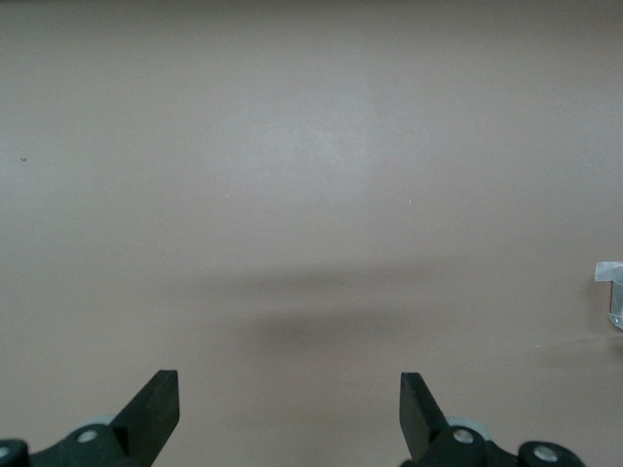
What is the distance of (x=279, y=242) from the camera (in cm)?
57.7

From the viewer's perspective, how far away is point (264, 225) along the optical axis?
0.575 m

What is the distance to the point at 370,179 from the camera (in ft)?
1.862

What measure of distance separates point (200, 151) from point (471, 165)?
0.409 m

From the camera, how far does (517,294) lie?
1.912 ft

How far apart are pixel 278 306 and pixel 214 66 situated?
0.373 m

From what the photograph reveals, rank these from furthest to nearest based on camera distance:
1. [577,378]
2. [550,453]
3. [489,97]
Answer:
1. [577,378]
2. [489,97]
3. [550,453]

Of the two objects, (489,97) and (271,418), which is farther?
(271,418)

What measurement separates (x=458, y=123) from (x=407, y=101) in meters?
0.082

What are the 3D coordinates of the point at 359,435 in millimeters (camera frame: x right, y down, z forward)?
(73, 319, 605)

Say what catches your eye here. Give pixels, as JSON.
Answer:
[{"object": "box", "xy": [611, 292]}]

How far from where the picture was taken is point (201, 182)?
57.0 cm

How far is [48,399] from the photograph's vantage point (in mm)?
603

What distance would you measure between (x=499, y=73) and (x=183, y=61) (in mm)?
467

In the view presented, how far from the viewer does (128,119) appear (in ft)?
1.842

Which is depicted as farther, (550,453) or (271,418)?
(271,418)

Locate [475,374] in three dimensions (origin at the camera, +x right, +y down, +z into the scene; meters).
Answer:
(0.255, 0.216, 0.594)

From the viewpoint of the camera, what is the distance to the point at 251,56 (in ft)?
1.811
